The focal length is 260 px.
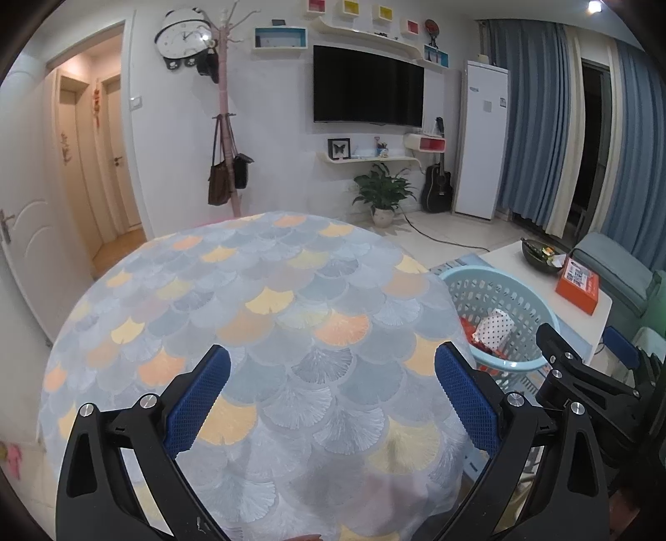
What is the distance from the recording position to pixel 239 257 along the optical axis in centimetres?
36.3

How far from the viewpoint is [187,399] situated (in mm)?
68

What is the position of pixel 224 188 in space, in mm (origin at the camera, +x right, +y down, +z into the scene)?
(-632, -506, 1343)

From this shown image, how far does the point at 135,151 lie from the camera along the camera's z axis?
1148mm

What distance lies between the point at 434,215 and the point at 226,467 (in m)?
2.636

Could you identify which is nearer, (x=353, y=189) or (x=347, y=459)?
(x=347, y=459)

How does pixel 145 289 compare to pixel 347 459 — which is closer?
pixel 347 459

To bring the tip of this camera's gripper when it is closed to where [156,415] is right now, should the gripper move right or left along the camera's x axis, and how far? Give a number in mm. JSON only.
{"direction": "left", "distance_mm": 54}

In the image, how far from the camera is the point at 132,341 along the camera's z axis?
22.6 cm

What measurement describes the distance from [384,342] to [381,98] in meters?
2.072

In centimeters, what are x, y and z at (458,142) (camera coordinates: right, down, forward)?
(132.7, -140.9, 221.1)

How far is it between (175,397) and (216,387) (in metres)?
0.025

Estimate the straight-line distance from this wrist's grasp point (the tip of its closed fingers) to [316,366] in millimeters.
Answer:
98

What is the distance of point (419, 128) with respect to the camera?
201.5 cm

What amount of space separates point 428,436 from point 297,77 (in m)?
1.963

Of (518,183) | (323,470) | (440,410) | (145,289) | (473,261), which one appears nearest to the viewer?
(323,470)

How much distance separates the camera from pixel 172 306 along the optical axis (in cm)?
27.8

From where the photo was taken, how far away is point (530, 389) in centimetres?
46.1

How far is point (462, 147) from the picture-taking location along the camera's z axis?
2085 mm

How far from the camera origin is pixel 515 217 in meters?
2.348

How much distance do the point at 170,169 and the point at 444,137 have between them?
97.88 inches

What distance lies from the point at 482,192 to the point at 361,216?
4.334 ft

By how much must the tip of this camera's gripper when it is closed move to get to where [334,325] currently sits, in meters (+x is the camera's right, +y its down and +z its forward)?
(0.002, 0.016, 0.126)

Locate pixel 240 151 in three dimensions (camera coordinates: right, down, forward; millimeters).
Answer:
(-622, -834, 1501)

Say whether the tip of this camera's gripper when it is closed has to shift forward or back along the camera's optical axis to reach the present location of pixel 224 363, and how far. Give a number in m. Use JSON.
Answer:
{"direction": "back", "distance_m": 0.031}

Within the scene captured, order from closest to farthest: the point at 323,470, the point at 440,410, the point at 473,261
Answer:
1. the point at 323,470
2. the point at 440,410
3. the point at 473,261

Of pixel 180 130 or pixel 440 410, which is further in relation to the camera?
pixel 180 130
